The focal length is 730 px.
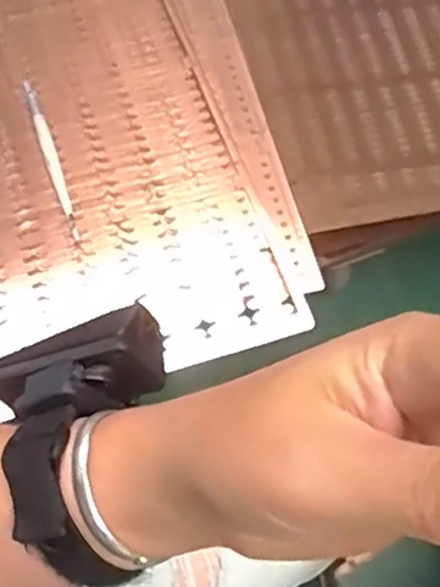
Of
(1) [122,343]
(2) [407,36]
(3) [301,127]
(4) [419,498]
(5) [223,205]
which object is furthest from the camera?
(2) [407,36]

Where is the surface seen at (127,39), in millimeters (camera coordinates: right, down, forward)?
(-77, -203, 623)

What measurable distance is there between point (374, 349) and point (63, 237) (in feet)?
1.27

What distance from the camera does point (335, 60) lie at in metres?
0.96

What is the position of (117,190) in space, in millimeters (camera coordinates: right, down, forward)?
(-77, -75, 557)

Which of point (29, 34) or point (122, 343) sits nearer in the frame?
point (122, 343)

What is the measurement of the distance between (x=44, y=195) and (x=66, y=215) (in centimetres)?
2.4

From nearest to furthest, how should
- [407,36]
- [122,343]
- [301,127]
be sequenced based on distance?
[122,343] → [301,127] → [407,36]

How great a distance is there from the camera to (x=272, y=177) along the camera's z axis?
585 mm

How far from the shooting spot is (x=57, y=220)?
1.764 feet

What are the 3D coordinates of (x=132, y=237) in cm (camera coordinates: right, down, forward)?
(-6.5, -4.0, 54.3)

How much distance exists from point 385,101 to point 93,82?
46.5 centimetres

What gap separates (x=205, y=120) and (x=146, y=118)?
0.148ft

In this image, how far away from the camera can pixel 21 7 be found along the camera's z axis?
0.63 metres

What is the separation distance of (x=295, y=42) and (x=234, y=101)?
39.6 cm

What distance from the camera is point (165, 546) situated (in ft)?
0.78

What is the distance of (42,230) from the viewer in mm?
534

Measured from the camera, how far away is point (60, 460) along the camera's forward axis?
0.784ft

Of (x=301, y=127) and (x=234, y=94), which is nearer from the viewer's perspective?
(x=234, y=94)

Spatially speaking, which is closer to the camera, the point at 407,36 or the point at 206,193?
the point at 206,193

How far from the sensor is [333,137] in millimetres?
917

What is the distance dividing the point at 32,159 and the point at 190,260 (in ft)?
0.47

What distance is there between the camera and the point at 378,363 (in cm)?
17.9
